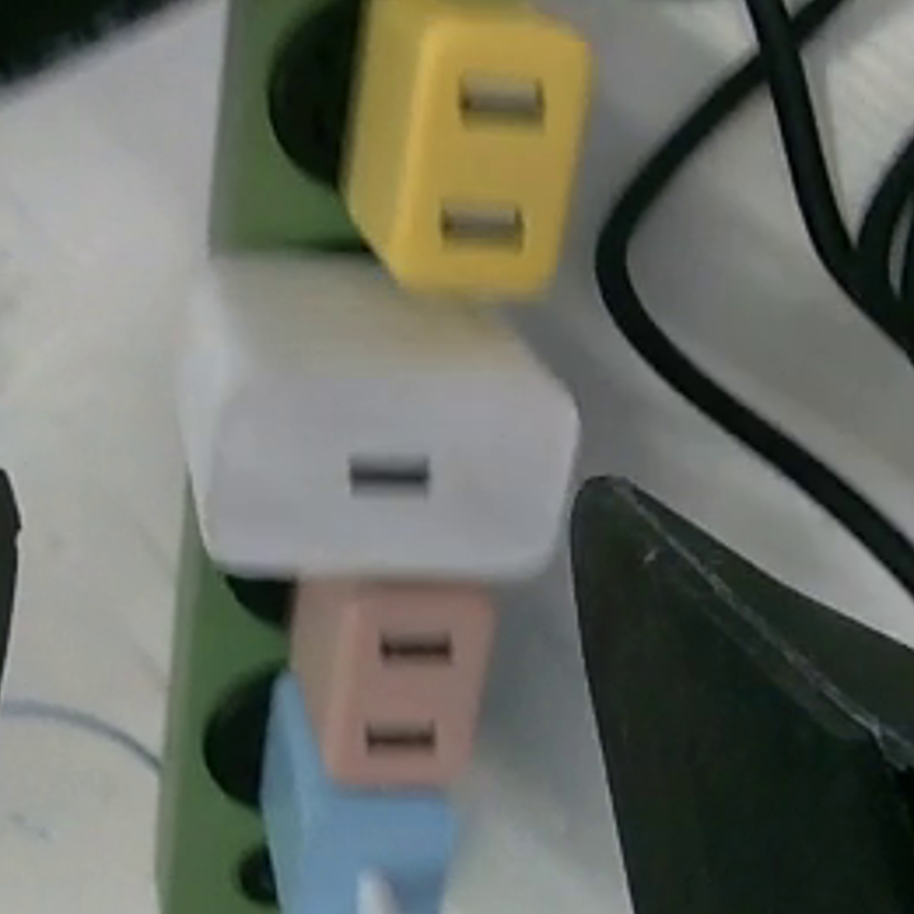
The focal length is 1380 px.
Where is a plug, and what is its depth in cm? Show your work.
Pixel: (390, 656)
Opposite edges: (299, 682), (481, 682)
Span in pixels = 481 − 299 = 182 px
Physical span ≈ 3.2 cm
Depth = focal length × physical span ÷ span in pixels = 1380 × 3.2 ÷ 182 = 24.3 cm
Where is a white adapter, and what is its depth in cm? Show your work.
Pixel: (372, 428)
Opposite edges: (183, 414), (575, 420)
Span in pixels = √((575 − 183)² + (420 − 414)²) = 392 px
Physical span ≈ 5.8 cm
Depth = focal length × physical span ÷ span in pixels = 1380 × 5.8 ÷ 392 = 20.4 cm
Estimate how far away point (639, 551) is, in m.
0.12
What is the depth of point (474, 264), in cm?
20.3
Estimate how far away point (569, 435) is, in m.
0.20
